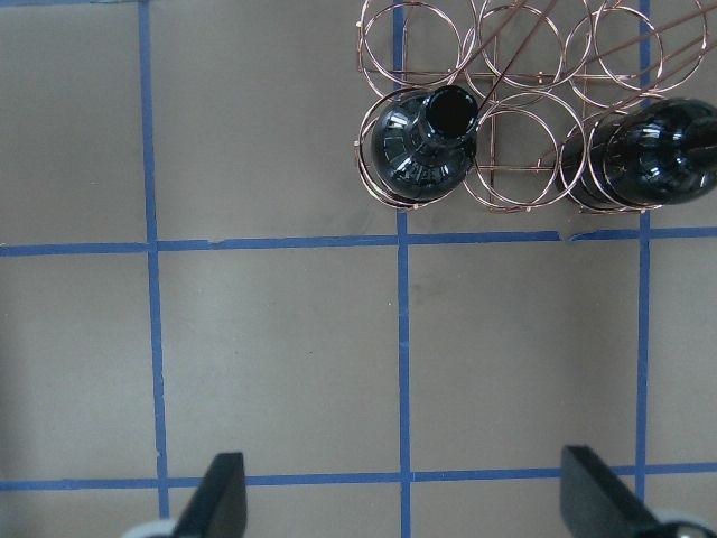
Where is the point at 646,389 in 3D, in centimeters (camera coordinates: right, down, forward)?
(28.2, 12.4, 51.7)

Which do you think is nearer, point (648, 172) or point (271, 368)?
point (648, 172)

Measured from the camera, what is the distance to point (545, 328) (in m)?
0.512

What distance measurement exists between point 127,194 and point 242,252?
12.5 centimetres

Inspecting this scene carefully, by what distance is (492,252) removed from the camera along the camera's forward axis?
19.96 inches

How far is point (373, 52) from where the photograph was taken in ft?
1.619

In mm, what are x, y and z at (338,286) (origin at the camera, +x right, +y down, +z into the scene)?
(-26, 20, 509)

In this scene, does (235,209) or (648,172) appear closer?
(648,172)

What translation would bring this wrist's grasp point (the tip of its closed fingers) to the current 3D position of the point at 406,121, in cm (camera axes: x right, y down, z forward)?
(1.5, -15.1, 16.7)

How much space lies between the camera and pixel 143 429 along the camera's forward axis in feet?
1.700

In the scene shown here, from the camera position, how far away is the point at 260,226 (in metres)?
0.505

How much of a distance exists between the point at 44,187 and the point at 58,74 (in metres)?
0.109

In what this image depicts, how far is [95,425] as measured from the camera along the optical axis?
518 millimetres

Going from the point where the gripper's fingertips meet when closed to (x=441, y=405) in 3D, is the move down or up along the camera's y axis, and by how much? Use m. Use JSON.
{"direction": "down", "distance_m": 0.079}

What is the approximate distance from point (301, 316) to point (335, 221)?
10.0 centimetres

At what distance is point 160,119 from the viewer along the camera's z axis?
1.630 ft

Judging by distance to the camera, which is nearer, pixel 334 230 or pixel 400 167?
pixel 400 167

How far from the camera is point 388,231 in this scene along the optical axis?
505 millimetres

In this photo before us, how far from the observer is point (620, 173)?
14.35 inches

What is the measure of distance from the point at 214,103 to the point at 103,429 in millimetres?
342

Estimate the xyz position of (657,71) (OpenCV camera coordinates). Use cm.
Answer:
(28.2, -18.8, 49.7)

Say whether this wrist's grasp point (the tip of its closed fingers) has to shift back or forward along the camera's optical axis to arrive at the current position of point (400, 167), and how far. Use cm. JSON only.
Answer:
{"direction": "forward", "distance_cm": 17.7}

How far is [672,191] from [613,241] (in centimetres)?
17.2

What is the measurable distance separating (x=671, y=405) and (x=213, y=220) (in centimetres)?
49.1

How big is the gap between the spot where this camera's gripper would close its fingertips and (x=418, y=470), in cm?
39.3
